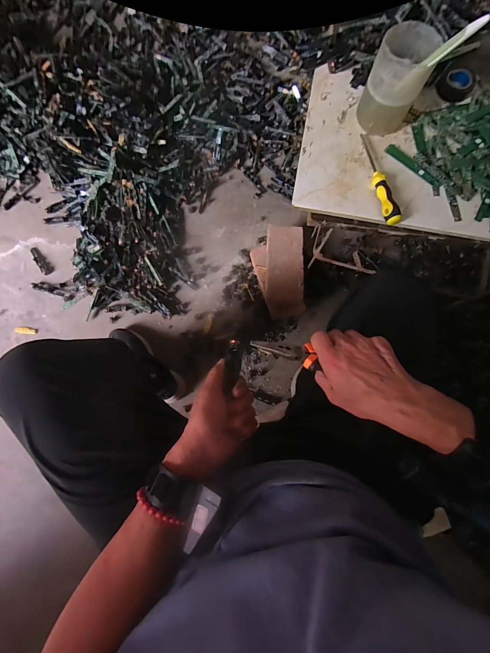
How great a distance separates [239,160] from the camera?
89.9 centimetres

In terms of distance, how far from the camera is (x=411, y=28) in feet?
1.20

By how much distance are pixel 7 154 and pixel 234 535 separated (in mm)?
1117

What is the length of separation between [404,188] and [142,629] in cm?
59.9

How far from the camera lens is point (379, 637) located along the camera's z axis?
0.613 feet

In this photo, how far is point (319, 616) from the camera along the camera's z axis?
0.21 m

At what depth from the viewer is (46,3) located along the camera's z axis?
3.042 ft

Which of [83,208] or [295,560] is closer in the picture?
[295,560]

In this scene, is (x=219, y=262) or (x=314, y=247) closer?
(x=314, y=247)

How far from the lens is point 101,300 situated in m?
0.81

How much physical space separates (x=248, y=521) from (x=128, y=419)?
0.679 ft

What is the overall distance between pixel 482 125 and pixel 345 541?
0.58 meters

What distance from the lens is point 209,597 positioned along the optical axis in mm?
244

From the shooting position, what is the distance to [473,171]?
431mm

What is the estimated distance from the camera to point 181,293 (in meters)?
0.84

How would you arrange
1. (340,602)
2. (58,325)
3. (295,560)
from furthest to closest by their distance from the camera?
(58,325)
(295,560)
(340,602)

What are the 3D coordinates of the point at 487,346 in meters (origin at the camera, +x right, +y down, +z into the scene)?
(0.529, 0.043, 0.630)

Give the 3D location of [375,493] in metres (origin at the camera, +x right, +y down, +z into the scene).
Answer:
(0.149, 0.191, 0.331)

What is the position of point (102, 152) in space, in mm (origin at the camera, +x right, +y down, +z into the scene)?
(-412, -504, 838)

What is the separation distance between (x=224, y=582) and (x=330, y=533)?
0.10 m

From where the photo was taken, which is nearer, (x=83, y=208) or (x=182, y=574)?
(x=182, y=574)

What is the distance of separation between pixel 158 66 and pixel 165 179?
1.201ft

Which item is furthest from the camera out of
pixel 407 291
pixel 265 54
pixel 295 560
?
pixel 265 54
